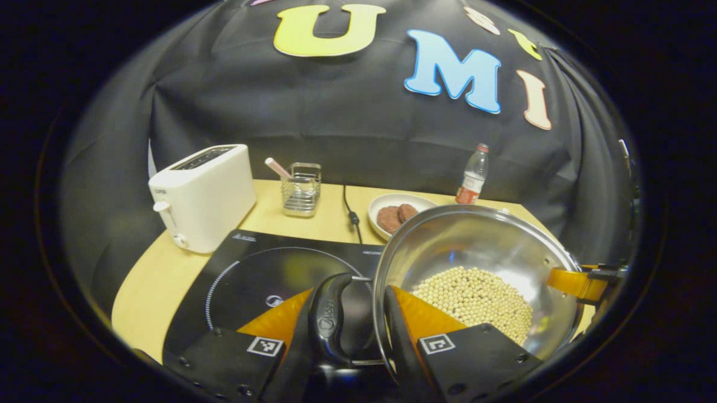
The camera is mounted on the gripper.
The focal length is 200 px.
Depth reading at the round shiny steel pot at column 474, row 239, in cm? 23.1
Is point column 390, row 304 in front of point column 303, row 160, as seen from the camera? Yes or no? Yes
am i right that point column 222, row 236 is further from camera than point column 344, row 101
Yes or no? No
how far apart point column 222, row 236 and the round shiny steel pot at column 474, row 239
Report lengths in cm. 44.9
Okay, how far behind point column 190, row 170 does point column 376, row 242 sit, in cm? 15.9
